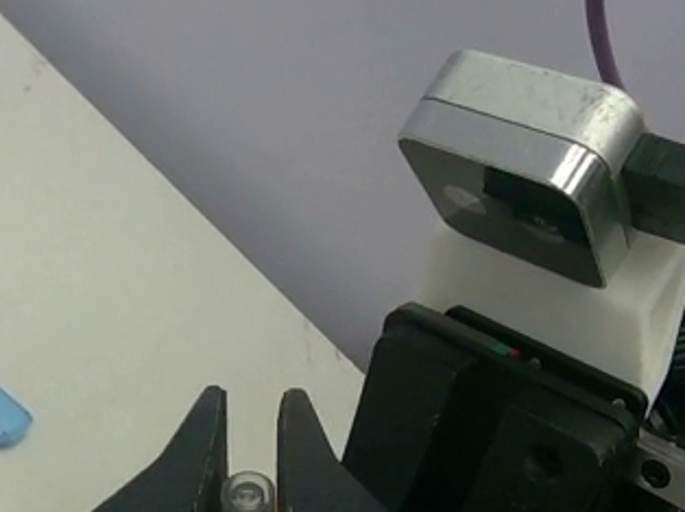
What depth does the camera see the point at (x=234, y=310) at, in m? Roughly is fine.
It's roughly 0.69 meters from the lens.
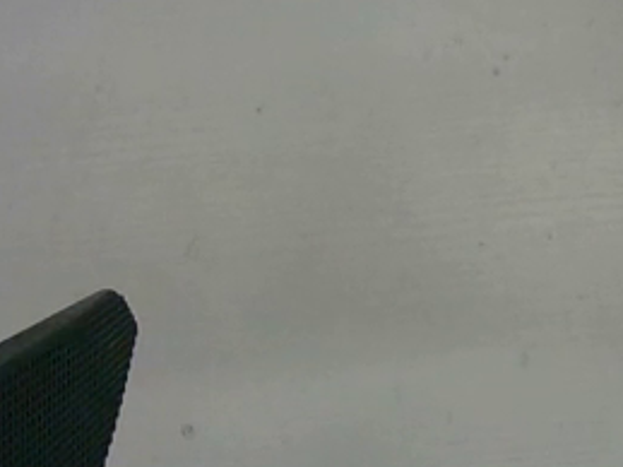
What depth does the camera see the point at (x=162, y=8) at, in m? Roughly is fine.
It's roughly 0.34 meters from the lens.
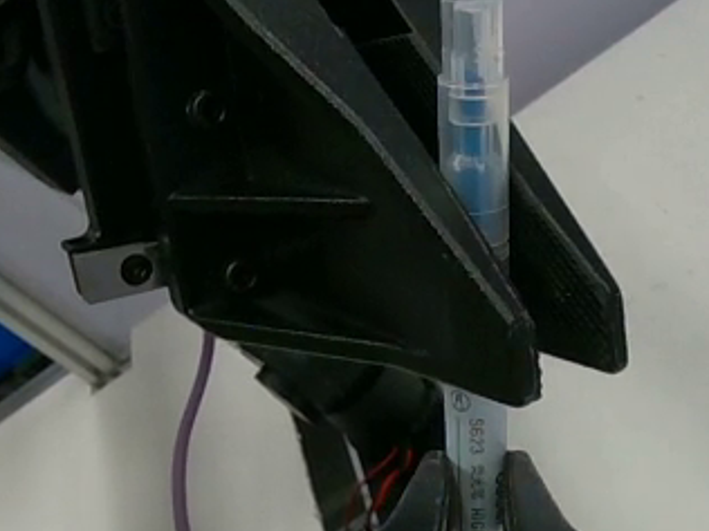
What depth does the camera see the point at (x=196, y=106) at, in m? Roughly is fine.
It's roughly 0.16 meters from the lens.
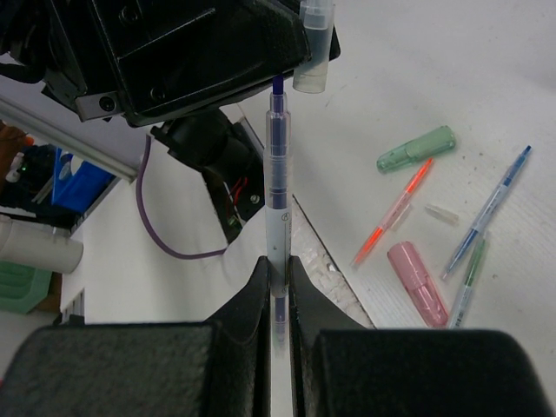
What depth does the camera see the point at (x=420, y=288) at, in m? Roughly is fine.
It's roughly 0.31 meters from the lens.
